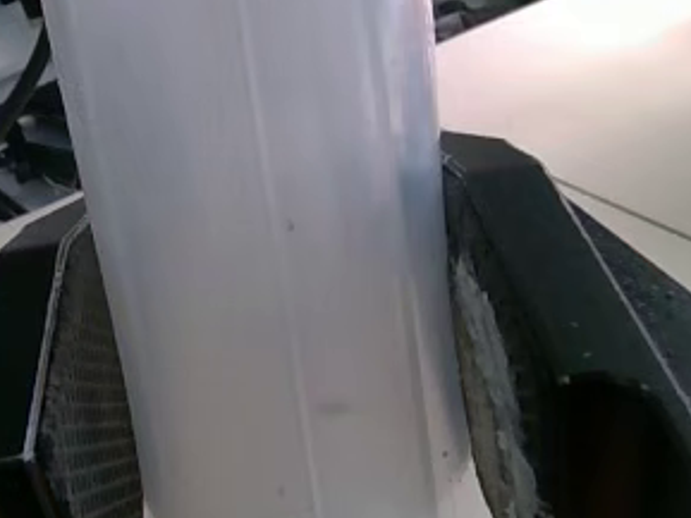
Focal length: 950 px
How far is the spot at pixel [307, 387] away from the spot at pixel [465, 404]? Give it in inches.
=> 0.6 inches.
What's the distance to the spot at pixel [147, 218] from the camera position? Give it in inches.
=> 3.0 inches.
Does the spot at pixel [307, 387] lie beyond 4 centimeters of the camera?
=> Yes.
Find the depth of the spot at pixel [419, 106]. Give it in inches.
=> 3.1 inches.
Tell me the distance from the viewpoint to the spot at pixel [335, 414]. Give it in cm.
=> 8.5 centimeters.
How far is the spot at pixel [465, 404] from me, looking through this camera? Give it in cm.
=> 8.9 centimeters.
